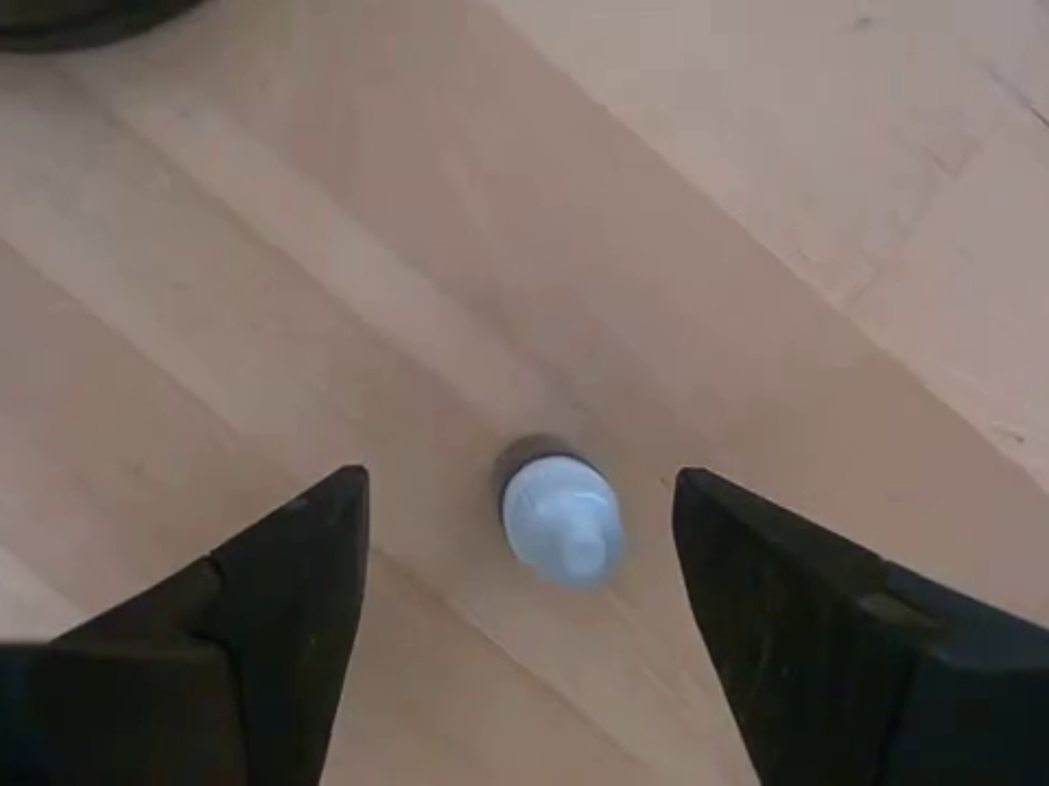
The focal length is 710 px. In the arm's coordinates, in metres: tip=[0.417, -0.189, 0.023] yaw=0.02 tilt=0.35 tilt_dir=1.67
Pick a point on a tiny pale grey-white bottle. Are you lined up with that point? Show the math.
Tiny pale grey-white bottle: pixel (560, 509)
Spot straight below the gripper: (533, 514)
Error right in the image ~ 0.003 m
Error up in the image ~ 0.001 m
Image right, in the arm's axes = (cos(yaw), sin(yaw)) = (cos(0.02), sin(0.02)) = (1.000, 0.020)
Image up, in the arm's axes = (-sin(yaw), cos(yaw)) = (-0.020, 1.000)
Move = error right * image right + error up * image up = 0.003 * (1.000, 0.020) + 0.001 * (-0.020, 1.000) = (0.003, 0.001) m
Goal = tip + move = (0.417, -0.189) + (0.003, 0.001) = (0.420, -0.188) m
Length of the move = sqrt(0.003**2 + 0.001**2) = 0.003 m
Lined up (within 0.02 m)? 0.003 < 0.02, so yes
